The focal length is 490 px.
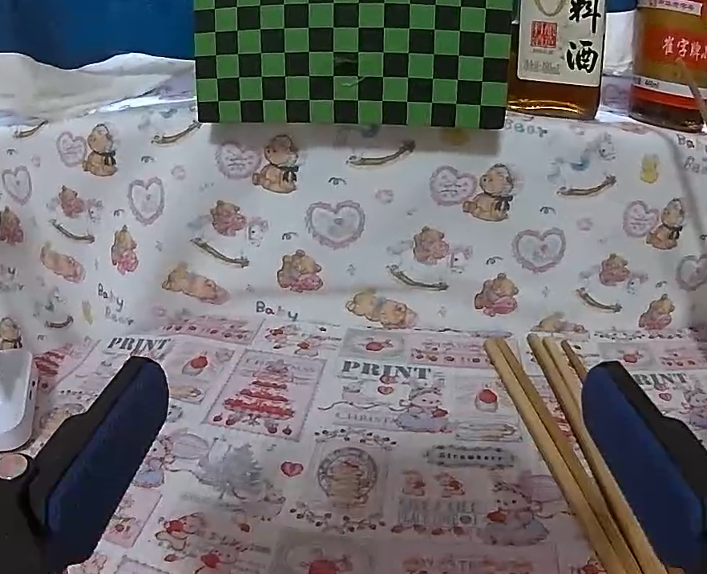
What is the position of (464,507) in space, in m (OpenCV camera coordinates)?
(0.049, 0.101, 0.204)

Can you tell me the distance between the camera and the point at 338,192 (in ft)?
0.964

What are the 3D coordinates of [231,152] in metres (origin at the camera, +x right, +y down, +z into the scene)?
(-0.076, -0.081, 0.287)

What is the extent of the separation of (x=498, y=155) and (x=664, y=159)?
0.380 feet

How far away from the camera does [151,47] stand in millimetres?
309

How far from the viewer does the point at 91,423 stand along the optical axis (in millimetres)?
82

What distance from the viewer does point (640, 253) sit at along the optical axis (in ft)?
0.977

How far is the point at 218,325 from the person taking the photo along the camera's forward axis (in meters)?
0.337

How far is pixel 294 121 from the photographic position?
0.258 m

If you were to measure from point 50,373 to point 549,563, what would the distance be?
0.315 m

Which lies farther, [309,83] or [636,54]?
[636,54]

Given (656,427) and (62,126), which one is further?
(62,126)

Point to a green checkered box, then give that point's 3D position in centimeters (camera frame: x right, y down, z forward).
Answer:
[354,22], at (0.0, -13.5, 22.6)

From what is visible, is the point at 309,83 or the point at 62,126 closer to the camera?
the point at 309,83

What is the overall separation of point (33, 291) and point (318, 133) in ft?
0.954

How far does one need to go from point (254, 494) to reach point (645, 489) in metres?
0.178

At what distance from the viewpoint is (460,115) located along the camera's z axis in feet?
0.814

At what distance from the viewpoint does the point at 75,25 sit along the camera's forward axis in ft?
0.908
